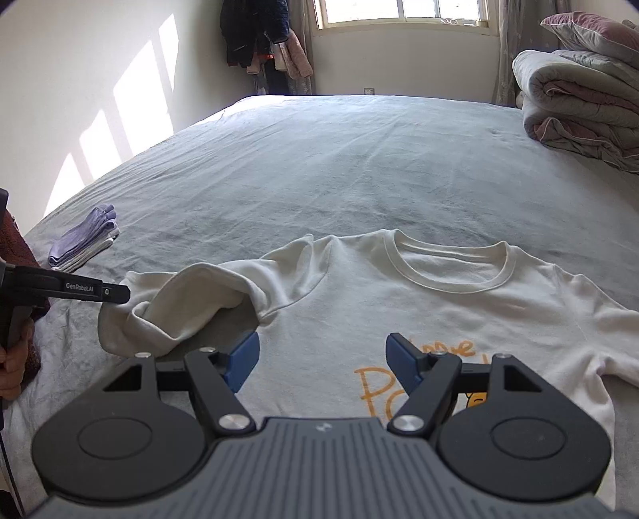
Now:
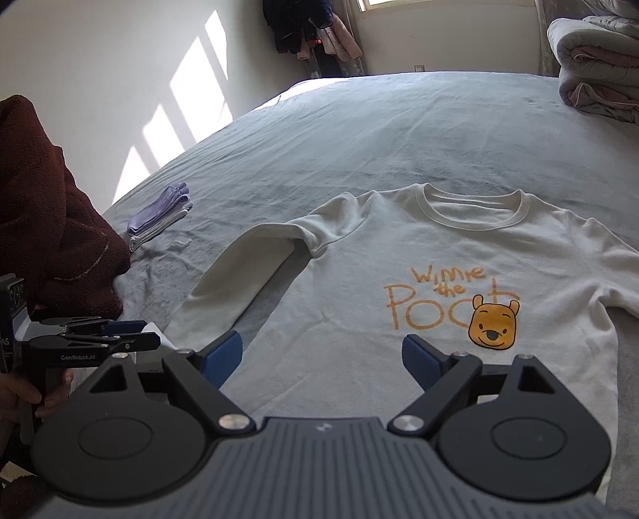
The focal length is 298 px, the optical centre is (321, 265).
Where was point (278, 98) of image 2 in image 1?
[222, 113]
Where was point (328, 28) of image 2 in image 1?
[282, 43]
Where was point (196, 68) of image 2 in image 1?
[142, 75]
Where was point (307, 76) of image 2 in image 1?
[254, 92]
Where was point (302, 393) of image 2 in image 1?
hidden
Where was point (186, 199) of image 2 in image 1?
[112, 225]
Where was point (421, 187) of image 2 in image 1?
[391, 234]
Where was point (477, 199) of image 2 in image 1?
[456, 250]
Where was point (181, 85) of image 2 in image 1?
[124, 92]
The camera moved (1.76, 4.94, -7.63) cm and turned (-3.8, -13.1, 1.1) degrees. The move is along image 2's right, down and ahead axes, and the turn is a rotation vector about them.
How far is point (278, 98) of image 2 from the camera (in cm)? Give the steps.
Match in image 1: (222, 113)
Lens distortion: too large to triangulate
Depth: about 148.1 cm
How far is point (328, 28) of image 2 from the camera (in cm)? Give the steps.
Match in image 1: (282, 43)
Lens distortion: too large to triangulate
Depth: about 189.5 cm
